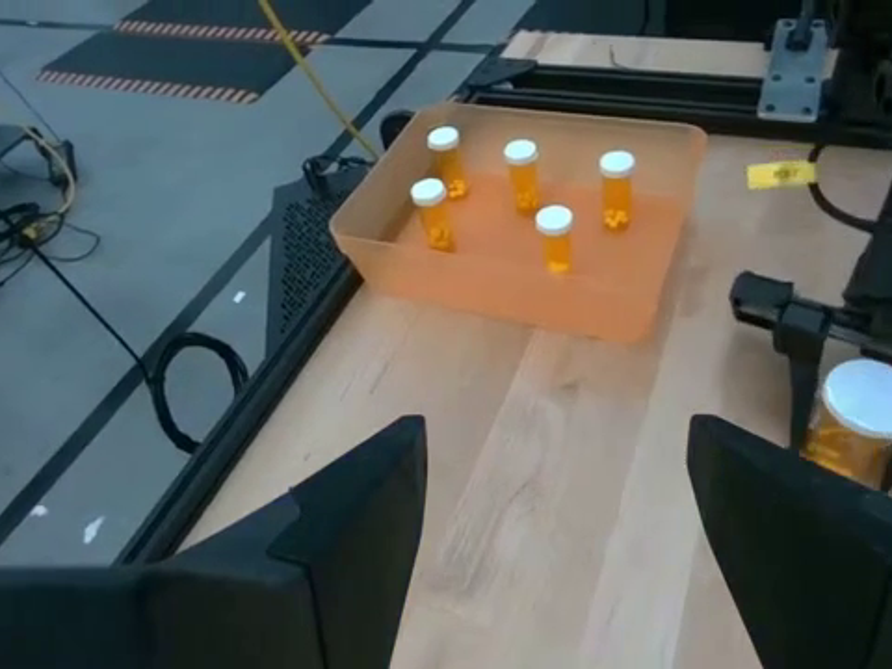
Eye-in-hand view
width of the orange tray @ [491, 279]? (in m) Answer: about 0.254 m
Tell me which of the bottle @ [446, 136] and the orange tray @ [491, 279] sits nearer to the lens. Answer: the orange tray
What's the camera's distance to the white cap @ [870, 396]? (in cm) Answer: about 30.6 cm
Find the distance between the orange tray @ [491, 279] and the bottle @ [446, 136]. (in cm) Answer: about 16.6 cm
